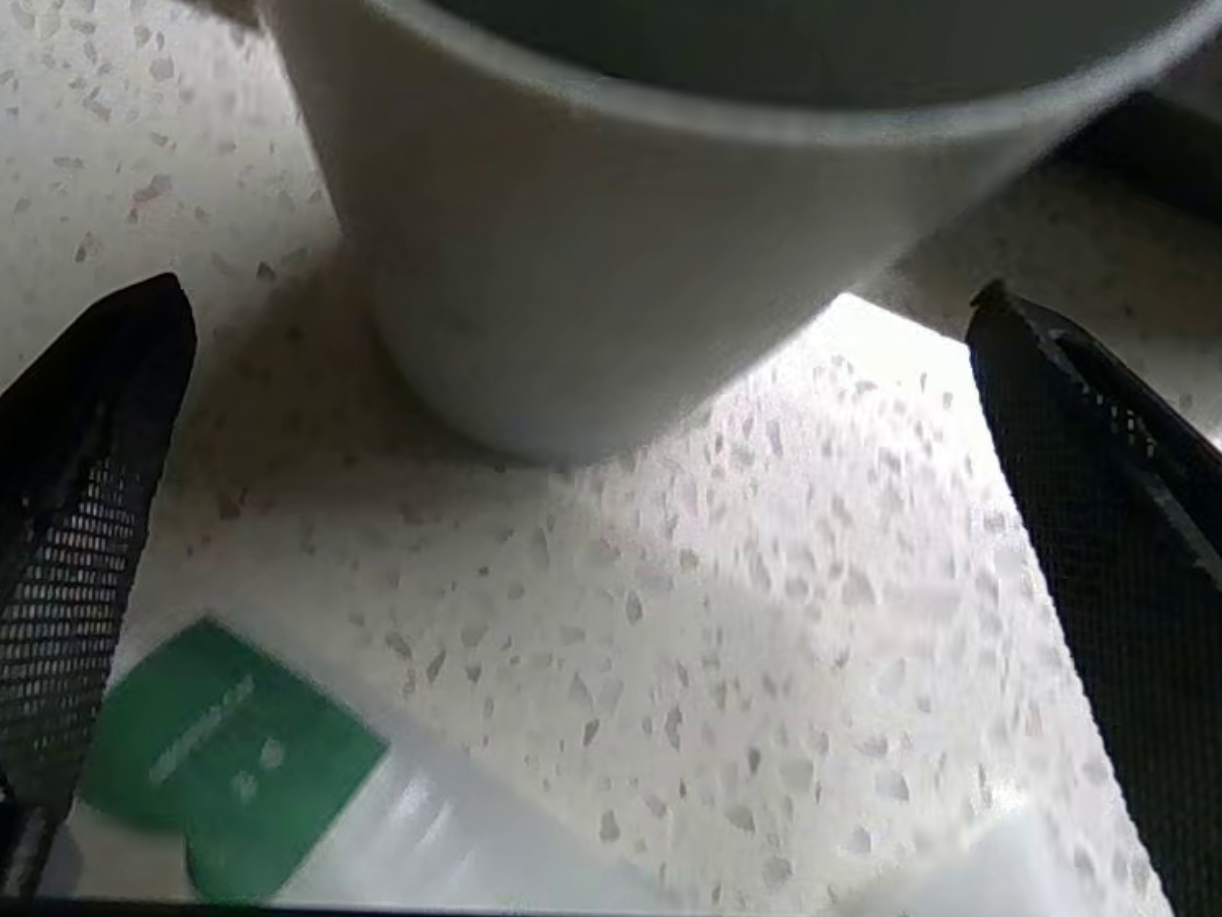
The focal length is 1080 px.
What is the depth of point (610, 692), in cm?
15.6
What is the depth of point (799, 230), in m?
0.071
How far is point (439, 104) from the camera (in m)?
0.064
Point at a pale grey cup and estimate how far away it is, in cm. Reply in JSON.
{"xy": [608, 155], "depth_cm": 6.1}
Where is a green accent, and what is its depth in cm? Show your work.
Position in the image: (229, 760)
Opposite edges: (163, 832), (288, 669)
Size in pixels = sqrt((288 - 163)**2 + (832 - 669)**2) = 205 px
Actual size ~ 2.3 cm
Depth = focal length * actual size / size in pixels = 1080 * 2.3 / 205 = 12.1 cm
